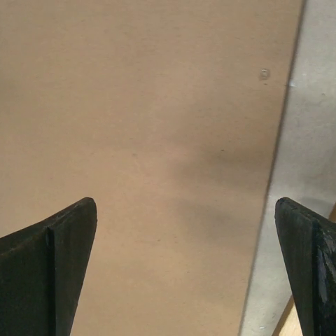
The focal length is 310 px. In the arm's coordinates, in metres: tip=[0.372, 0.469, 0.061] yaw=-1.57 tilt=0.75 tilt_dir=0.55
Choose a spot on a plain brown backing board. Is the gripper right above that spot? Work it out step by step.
Plain brown backing board: at (118, 105)
Where the gripper would land: (215, 181)
Offset right in the image ≈ -0.067 m
Offset up in the image ≈ 0.044 m
Image right, in the arm's axes = (cos(yaw), sin(yaw)) = (cos(-1.57), sin(-1.57)) = (0.001, -1.000)
Image up, in the arm's axes = (-sin(yaw), cos(yaw)) = (1.000, 0.001)
Move = offset right × image right + offset up × image up = -0.067 × (0.001, -1.000) + 0.044 × (1.000, 0.001) = (0.044, 0.067) m
Goal = tip + move = (0.372, 0.469) + (0.044, 0.067) = (0.416, 0.536) m
Length of the move = √(0.044² + 0.067²) = 0.080 m
Lined up (within 0.02 m)? 0.080 ≥ 0.02, so no
